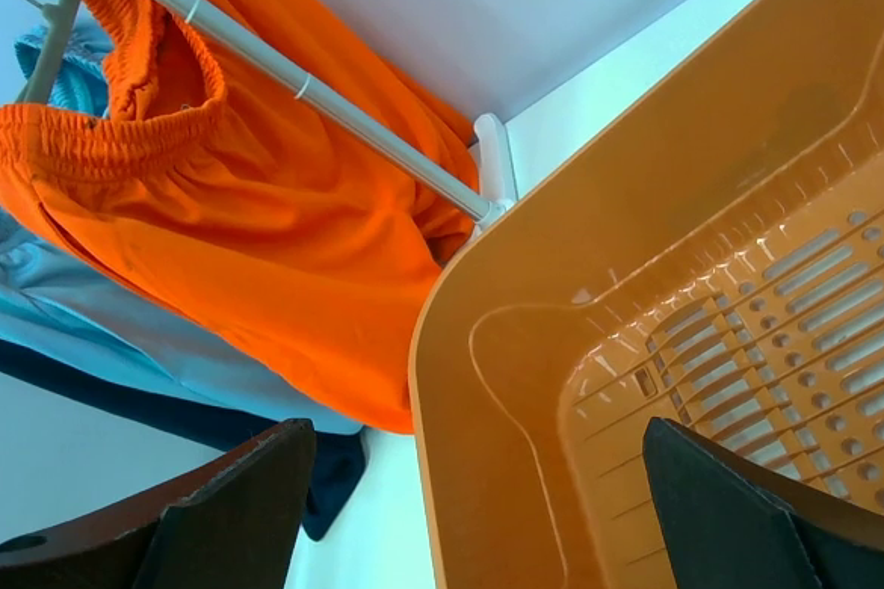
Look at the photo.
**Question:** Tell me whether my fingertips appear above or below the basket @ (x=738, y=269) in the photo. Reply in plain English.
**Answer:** The fingertips appear below the basket @ (x=738, y=269) in the photo.

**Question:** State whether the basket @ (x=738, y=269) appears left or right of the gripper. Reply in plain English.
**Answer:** Right, as far as I can tell.

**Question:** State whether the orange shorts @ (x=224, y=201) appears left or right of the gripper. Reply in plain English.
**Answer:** Left, as far as I can tell.

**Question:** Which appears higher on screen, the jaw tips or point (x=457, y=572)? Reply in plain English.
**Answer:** In the picture, the jaw tips appear higher than point (x=457, y=572).

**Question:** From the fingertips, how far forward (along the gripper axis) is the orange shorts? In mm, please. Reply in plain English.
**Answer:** About 310 mm.

